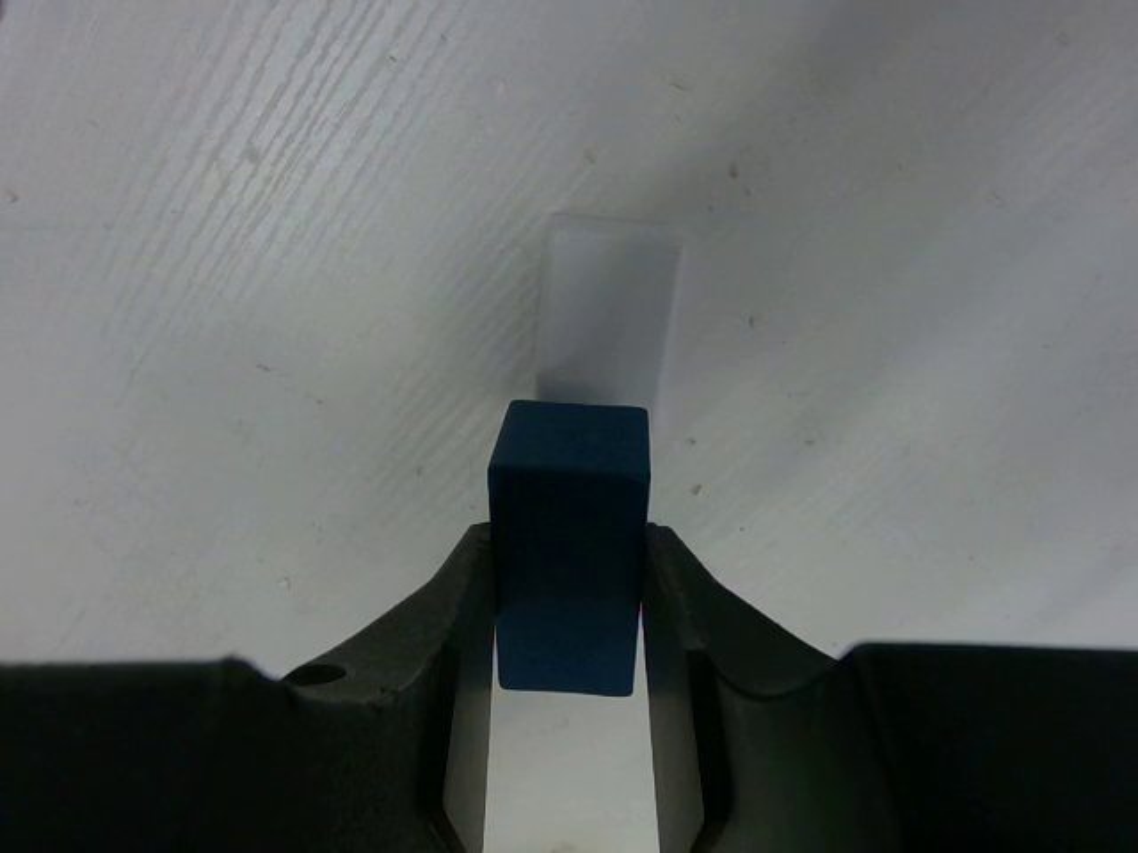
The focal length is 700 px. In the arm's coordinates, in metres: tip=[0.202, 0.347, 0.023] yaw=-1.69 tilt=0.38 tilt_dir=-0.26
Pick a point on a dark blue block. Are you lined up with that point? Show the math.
Dark blue block: at (571, 470)
Going straight down, the gripper lands at: (576, 521)
Offset right in the image ≈ -0.002 m
Offset up in the image ≈ 0.022 m
Image right, in the arm's axes = (cos(yaw), sin(yaw)) = (cos(-1.69), sin(-1.69)) = (-0.119, -0.993)
Image up, in the arm's axes = (-sin(yaw), cos(yaw)) = (0.993, -0.119)
Move = offset right × image right + offset up × image up = -0.002 × (-0.119, -0.993) + 0.022 × (0.993, -0.119) = (0.022, -0.001) m
Target = tip + move = (0.202, 0.347) + (0.022, -0.001) = (0.224, 0.346) m
Distance to move = √(0.022² + (-0.001)²) = 0.022 m
Lined up (within 0.02 m)? 0.022 ≥ 0.02, so no
